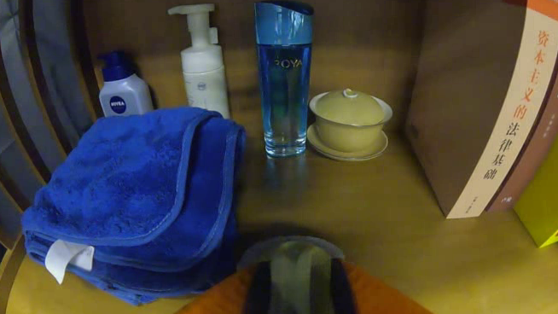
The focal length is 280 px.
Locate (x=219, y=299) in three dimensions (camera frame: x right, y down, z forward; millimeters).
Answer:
(-26, 68, 101)

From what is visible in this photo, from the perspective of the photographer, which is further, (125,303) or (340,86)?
(340,86)

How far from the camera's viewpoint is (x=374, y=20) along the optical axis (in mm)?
270

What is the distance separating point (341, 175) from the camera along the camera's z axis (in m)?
0.288

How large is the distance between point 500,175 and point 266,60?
243 millimetres

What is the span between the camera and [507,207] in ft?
0.704

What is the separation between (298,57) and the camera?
9.61 inches

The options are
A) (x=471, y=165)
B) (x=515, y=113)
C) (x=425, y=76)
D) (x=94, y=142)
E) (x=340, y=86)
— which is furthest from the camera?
(x=340, y=86)

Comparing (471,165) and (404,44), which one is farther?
(404,44)

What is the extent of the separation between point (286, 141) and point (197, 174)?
0.148m

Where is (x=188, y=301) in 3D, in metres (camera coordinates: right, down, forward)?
(-0.066, 0.117, 0.167)

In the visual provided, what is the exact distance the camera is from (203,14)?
24.7cm

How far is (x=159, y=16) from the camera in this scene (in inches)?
10.61

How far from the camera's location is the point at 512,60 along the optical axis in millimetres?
124

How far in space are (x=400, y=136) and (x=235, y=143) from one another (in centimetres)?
24.0

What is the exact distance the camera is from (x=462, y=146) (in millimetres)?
201

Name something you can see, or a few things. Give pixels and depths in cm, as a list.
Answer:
- wooden countertop (425,240): 20.4 cm
- white pump bottle (203,65): 27.7 cm
- tall blue bottle (283,78): 25.8 cm
- folded blue towel (139,201): 16.3 cm
- small blue-capped lotion bottle (123,86): 28.4 cm

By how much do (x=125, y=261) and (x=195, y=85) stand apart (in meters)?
0.217
